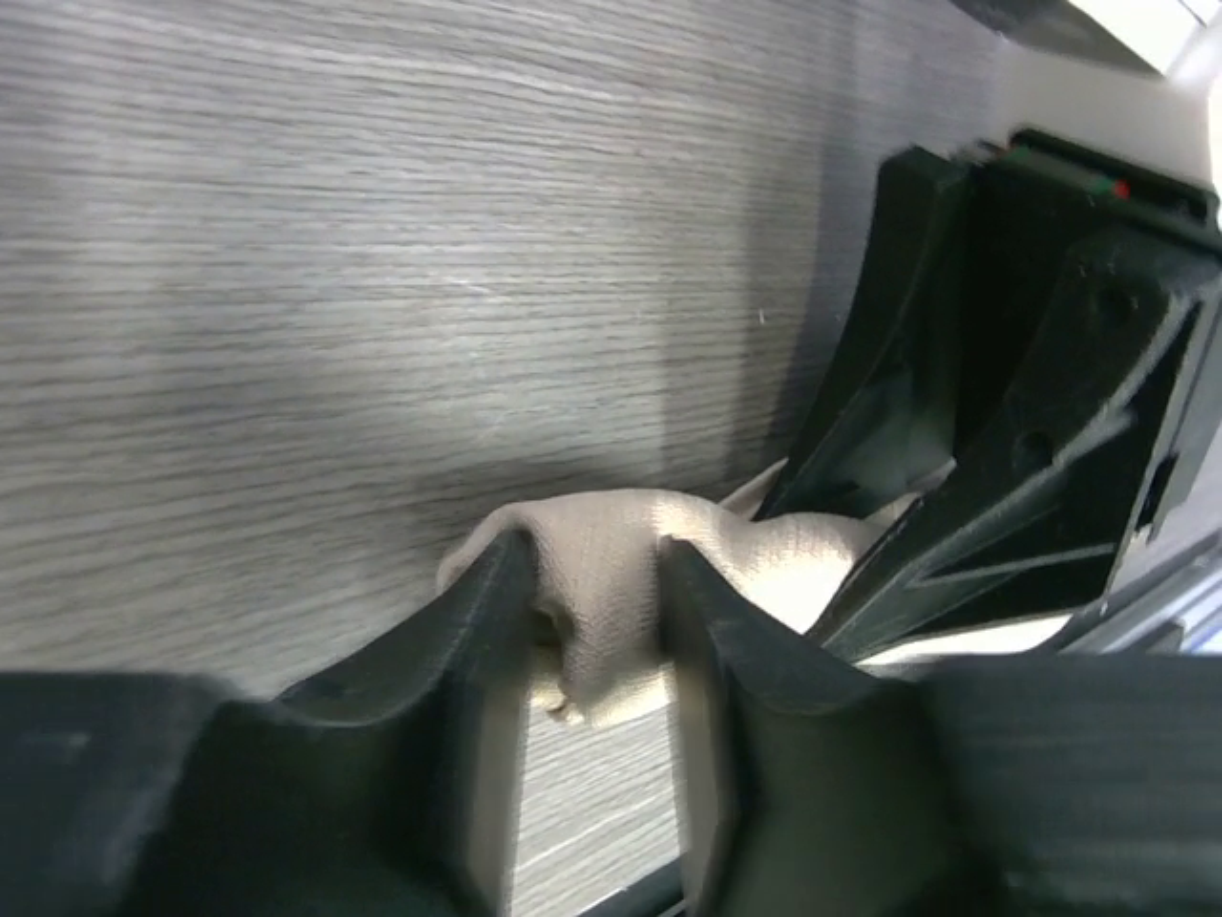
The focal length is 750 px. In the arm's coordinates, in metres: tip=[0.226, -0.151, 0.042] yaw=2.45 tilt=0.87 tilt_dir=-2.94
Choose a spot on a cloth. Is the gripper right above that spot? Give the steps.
Cloth: pixel (600, 669)
Spot straight below the gripper: (596, 554)
Error right in the image ≈ -0.009 m
Error up in the image ≈ -0.016 m
Image right, in the arm's axes = (cos(yaw), sin(yaw)) = (cos(2.45), sin(2.45)) = (-0.770, 0.638)
Image up, in the arm's axes = (-sin(yaw), cos(yaw)) = (-0.638, -0.770)
Move = error right * image right + error up * image up = -0.009 * (-0.770, 0.638) + (-0.016) * (-0.638, -0.770) = (0.017, 0.007) m
Goal = tip + move = (0.226, -0.151) + (0.017, 0.007) = (0.243, -0.144) m
Distance to move = sqrt(0.017^2 + 0.007^2) = 0.018 m
Lined up (within 0.02 m)? 0.018 < 0.02, so yes
